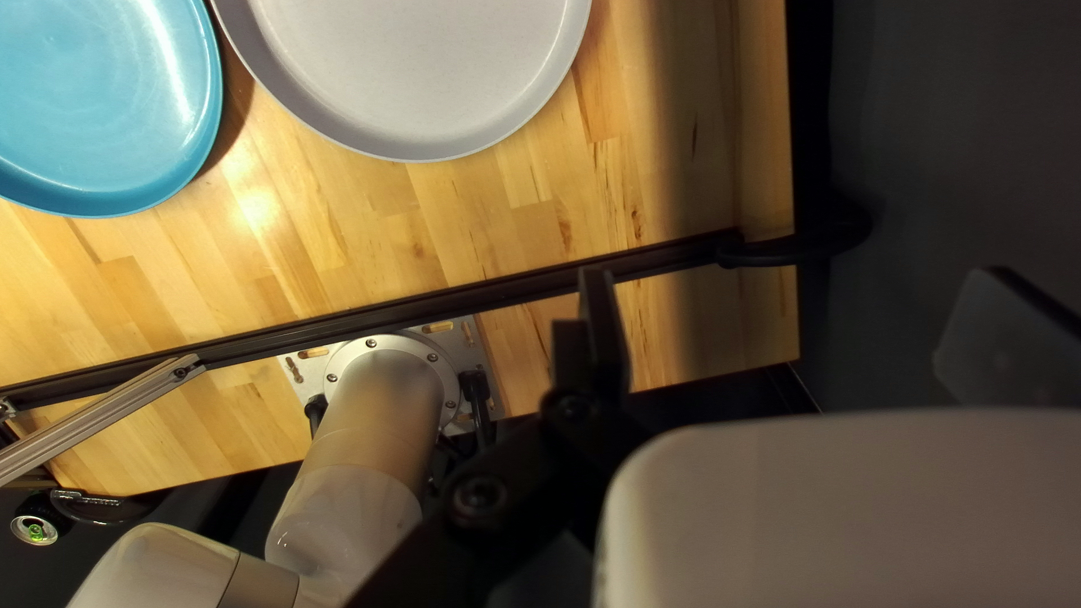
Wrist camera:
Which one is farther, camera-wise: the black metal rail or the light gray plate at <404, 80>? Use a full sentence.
Seen from the camera, of the black metal rail and the light gray plate at <404, 80> the further one is the black metal rail.
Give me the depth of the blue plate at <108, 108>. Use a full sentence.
As far as I can tell, the blue plate at <108, 108> is 44.0 centimeters from the camera.
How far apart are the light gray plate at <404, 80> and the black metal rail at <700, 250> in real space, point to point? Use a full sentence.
Between the light gray plate at <404, 80> and the black metal rail at <700, 250>, the distance is 26.9 centimeters.
